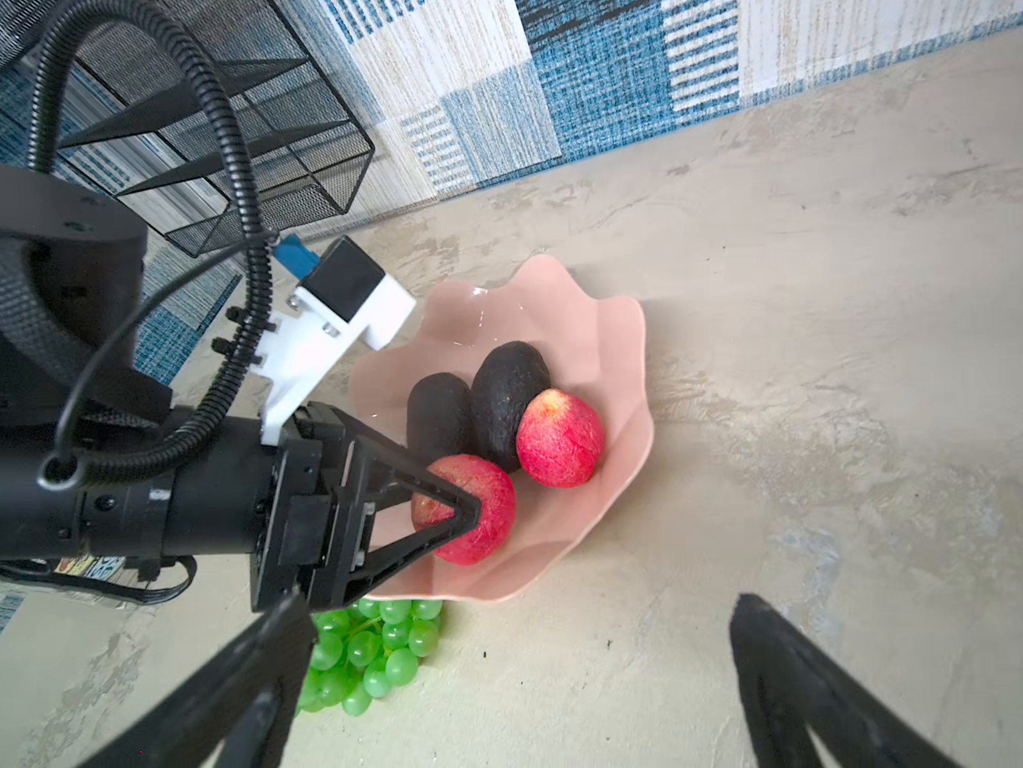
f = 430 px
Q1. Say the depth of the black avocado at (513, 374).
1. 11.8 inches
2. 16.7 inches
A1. 1

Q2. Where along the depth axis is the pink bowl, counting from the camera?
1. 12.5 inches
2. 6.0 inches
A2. 1

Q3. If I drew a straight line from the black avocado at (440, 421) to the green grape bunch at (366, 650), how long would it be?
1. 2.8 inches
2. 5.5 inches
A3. 2

